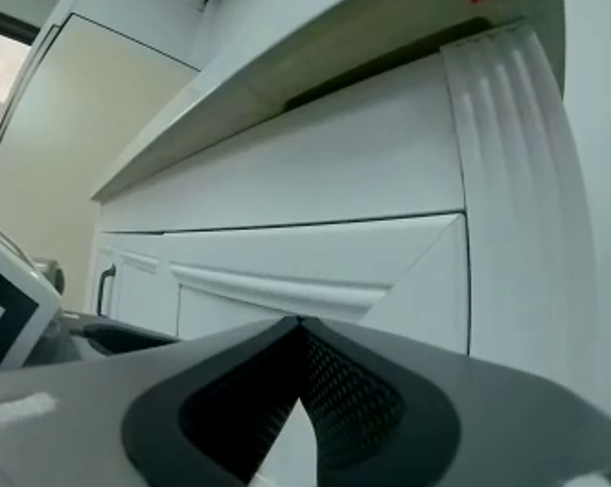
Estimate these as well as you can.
Prompt: Of the two, the surface at <319, 407> and the surface at <74, 228>, which is closest to the camera? Use a full sentence.
Response: The nearer to the camera, of the surface at <319, 407> and the surface at <74, 228>, is the surface at <319, 407>.

Prompt: Of the two, the surface at <361, 109> and the surface at <510, 340>, which is closest to the camera? Use a full sentence.
Response: The nearer to the camera, of the surface at <361, 109> and the surface at <510, 340>, is the surface at <510, 340>.

Prompt: Of the two, the surface at <227, 92> and the surface at <477, 298>, which is closest to the camera? Use a full sentence.
Response: The nearer to the camera, of the surface at <227, 92> and the surface at <477, 298>, is the surface at <477, 298>.

Prompt: Distance between the surface at <319, 407> and the surface at <199, 24> please
Use cm. Use a full sentence.
Response: Measured in 3D, the distance from the surface at <319, 407> to the surface at <199, 24> is 264 cm.

Prompt: I'm checking: the surface at <199, 24> further than 100 cm from the camera?
Response: yes

Prompt: how far is the surface at <74, 228> from the surface at <510, 340> in real life
Use cm. Use a full sentence.
Response: The segment joining the surface at <510, 340> and the surface at <74, 228> has a length of 134 cm.

Prompt: what's the real distance the surface at <477, 298> to the surface at <227, 92>
Use cm. Use a full sentence.
Response: The straight-line distance between the surface at <477, 298> and the surface at <227, 92> is 21 cm.

